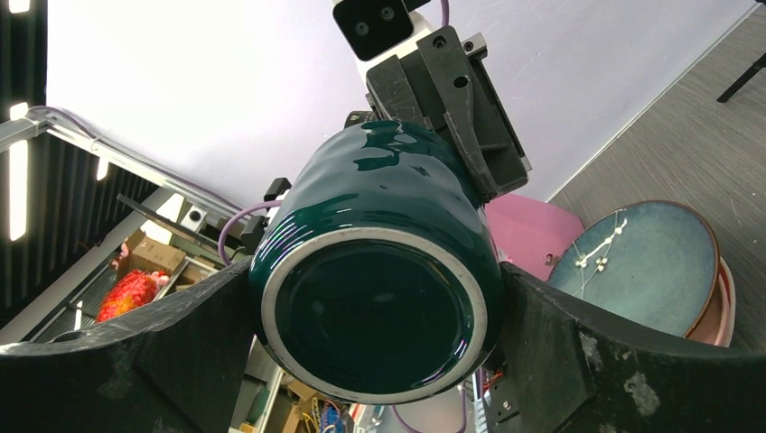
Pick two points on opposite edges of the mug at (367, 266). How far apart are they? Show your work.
True size ~ 7.5 cm
Edges: (250, 294), (490, 238)
Apparent size = sqrt((490 - 250)**2 + (294 - 238)**2) = 246 px
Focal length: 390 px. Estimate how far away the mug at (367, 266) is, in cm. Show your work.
Distance from the camera = focal length * true size / apparent size = 390 * 7.5 / 246 = 11.9 cm
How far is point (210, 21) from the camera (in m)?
0.657
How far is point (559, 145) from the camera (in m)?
0.730
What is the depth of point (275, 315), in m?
0.119
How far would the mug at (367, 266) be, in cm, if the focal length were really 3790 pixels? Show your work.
Distance from the camera = focal length * true size / apparent size = 3790 * 7.5 / 246 = 115.5 cm
